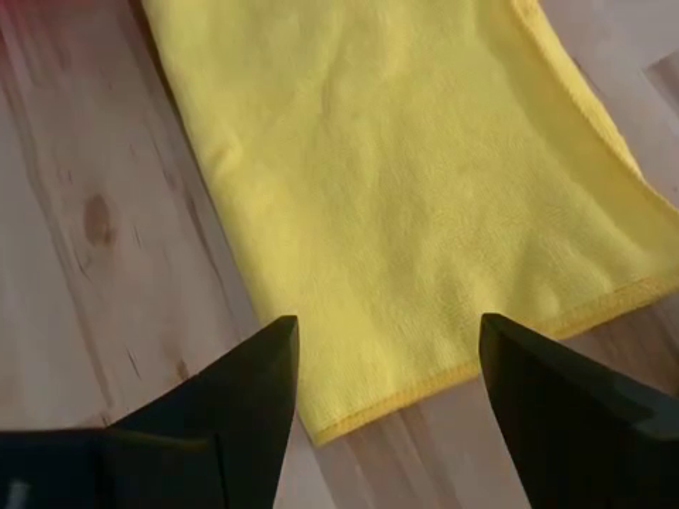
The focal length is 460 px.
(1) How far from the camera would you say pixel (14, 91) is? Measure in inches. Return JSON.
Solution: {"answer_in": 11.8}
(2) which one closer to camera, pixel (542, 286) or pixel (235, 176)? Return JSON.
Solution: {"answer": "pixel (542, 286)"}
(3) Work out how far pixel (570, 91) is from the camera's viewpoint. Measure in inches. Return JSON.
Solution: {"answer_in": 8.7}
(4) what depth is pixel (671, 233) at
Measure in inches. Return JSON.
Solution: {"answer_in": 7.7}
